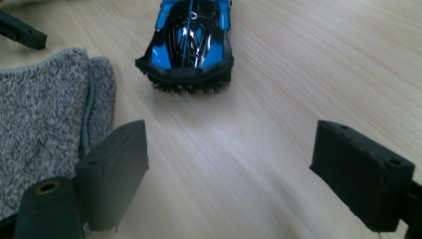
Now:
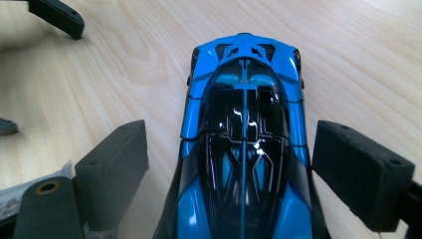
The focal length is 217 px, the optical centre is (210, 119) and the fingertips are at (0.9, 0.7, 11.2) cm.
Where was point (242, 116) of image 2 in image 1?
[189, 6]
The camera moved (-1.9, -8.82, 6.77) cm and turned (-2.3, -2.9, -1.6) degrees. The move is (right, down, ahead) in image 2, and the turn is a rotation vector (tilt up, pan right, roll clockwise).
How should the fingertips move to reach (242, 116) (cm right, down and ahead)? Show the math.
Match in image 1: (189, 6)
Lens distortion: small
With the camera's turn undone = (189, 6) rotated by (2.3, 2.9, 1.6) degrees = (203, -5)
Shift in y = -5 - 116 = -121 px
Pixels from centre = -5 - 119 = -124 px
Depth = (focal length × move down - pixels from centre × move ahead) / shift = (217 × (-8.82) - (-124) × 6.77) / (-121) = (-1913.94 - (-839.48)) / (-121) = -1074.46 / (-121) = 8.9 cm
Right of the camera = (x - centre x) × depth / focal length = (242 - 210) × 8.9 / 217 = 1.3 cm
Down from the camera = (y - centre y) × depth / focal length = (116 - 119) × 8.9 / 217 = -0.1 cm
From the fingertips = (right, down, depth) - fingertips = (1.3, -0.1, 8.9) - (0.9, 0.7, 11.2) = (0.4, -0.8, -2.3) cm
If I closed now, would that point be between the fingertips? maybe
